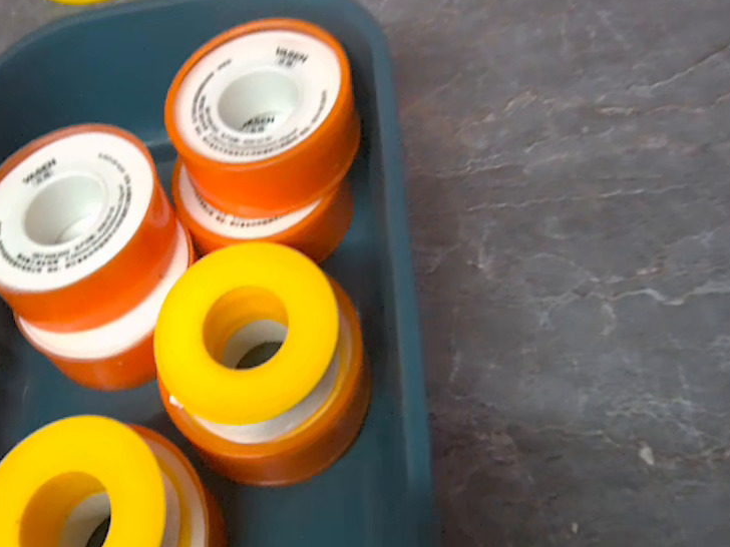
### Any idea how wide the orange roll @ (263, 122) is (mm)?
68 mm

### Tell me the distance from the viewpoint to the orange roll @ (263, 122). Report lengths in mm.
263 mm

